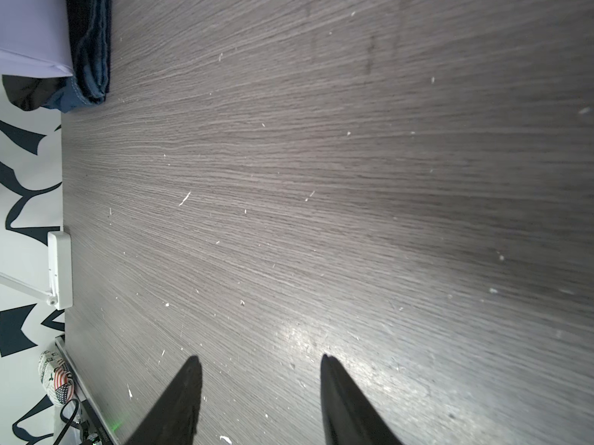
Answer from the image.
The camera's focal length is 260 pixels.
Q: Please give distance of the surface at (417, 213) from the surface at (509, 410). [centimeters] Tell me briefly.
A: Going straight from the surface at (417, 213) to the surface at (509, 410) covers 8.9 cm.
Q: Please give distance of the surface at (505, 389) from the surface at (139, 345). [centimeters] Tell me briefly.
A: Going straight from the surface at (505, 389) to the surface at (139, 345) covers 37.8 cm.
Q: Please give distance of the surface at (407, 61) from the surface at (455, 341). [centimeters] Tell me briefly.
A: Going straight from the surface at (407, 61) to the surface at (455, 341) covers 13.1 cm.
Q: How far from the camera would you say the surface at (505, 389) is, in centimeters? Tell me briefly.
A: Relative to the camera, the surface at (505, 389) sits at a depth of 12.6 cm.
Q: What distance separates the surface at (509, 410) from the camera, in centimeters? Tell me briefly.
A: The surface at (509, 410) appears at a camera distance of 12.5 cm.
